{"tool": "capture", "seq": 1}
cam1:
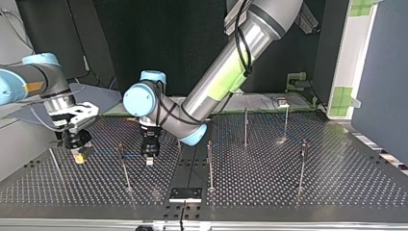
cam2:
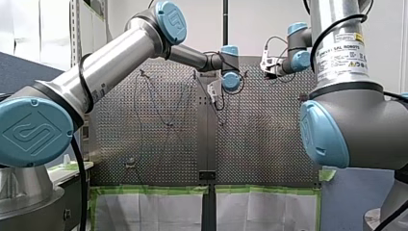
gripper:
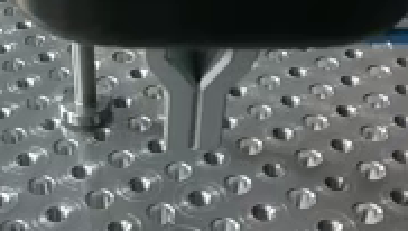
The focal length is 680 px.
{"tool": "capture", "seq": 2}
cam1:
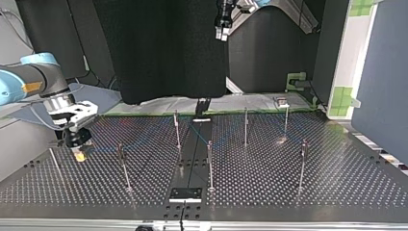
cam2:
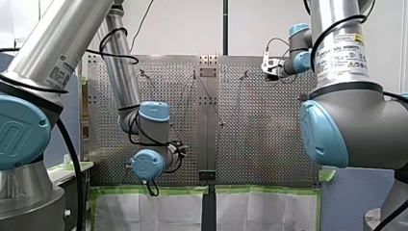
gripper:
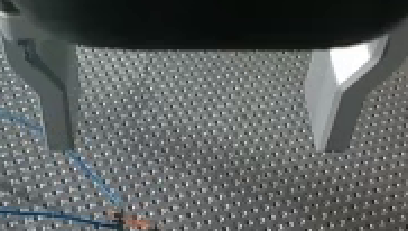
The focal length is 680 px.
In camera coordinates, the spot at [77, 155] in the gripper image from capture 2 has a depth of 73.9 cm.
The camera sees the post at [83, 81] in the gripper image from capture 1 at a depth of 23.6 cm.
